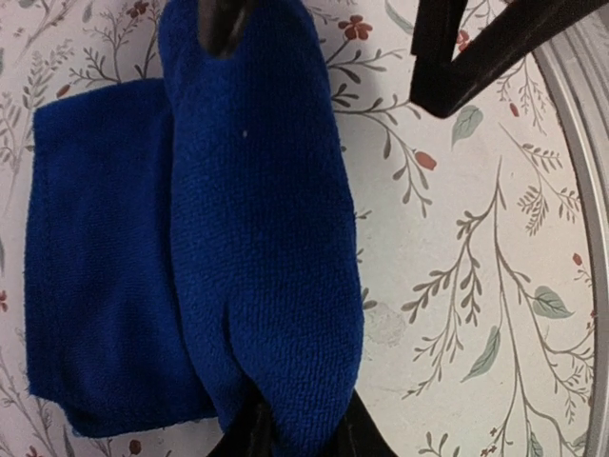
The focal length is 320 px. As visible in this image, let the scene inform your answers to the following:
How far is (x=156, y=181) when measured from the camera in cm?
11.5

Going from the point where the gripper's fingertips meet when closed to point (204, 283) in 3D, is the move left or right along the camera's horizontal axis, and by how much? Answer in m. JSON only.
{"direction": "left", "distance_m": 0.024}

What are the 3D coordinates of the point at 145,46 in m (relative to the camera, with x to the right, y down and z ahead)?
(-0.080, -0.091, 0.136)

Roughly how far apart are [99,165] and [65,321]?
0.065 meters

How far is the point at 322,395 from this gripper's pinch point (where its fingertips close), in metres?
0.031

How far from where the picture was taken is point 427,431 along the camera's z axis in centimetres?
11.2

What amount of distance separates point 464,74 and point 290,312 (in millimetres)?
73

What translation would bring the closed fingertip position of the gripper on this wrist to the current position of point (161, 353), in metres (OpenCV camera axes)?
(-0.051, -0.005, 0.010)

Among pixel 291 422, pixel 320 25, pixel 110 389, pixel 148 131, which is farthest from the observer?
pixel 320 25

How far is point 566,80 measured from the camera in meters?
0.151

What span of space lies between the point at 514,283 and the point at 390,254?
64 millimetres

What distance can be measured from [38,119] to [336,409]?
161 mm

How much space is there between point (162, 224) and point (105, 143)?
4.6cm

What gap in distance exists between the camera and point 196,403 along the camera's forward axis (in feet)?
0.340

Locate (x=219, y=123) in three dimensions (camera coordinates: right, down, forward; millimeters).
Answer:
(-20, -24, 74)

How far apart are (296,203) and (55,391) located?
124mm

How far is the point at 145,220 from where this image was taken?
11.3 cm

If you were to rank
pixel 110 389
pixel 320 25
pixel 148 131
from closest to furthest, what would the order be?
1. pixel 110 389
2. pixel 148 131
3. pixel 320 25

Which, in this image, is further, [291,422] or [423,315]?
[423,315]

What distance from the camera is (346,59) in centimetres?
14.0

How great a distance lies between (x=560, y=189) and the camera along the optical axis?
0.446 feet

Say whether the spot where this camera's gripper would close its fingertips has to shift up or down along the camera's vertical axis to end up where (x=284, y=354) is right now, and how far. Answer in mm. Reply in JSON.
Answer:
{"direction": "up", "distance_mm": 23}

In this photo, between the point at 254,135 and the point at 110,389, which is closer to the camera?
the point at 254,135

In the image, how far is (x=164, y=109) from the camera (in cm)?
12.2

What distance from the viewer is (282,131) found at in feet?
0.252

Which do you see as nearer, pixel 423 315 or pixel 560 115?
pixel 423 315

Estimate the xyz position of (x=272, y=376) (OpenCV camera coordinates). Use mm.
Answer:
(-7, 34, 68)
